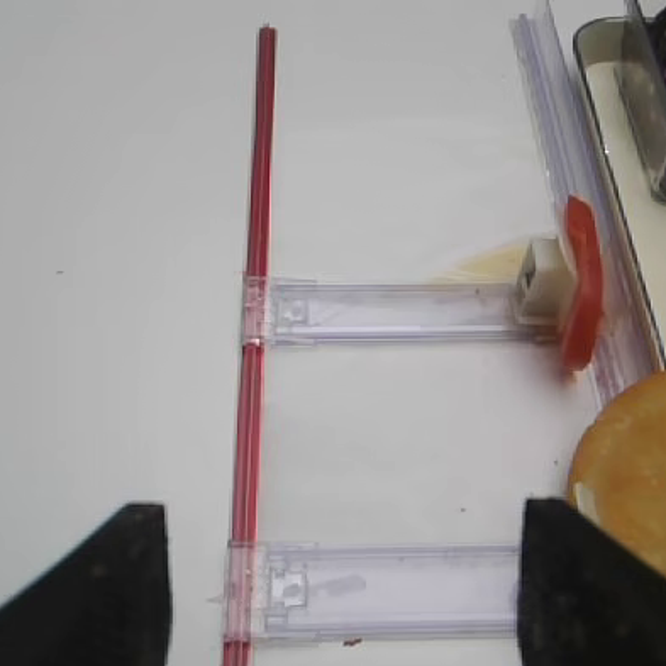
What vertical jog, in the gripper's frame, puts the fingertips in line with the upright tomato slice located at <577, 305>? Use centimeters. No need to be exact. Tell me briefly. The gripper should go 3 cm down.
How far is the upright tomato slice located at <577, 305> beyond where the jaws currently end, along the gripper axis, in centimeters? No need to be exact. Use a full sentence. The fingertips would draw level with the upright tomato slice located at <577, 305> after a forward move of 23 cm.
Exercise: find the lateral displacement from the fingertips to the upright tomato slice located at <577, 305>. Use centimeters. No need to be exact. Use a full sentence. Laterally, the upright tomato slice located at <577, 305> lies away from the gripper tips by 10 cm to the right.
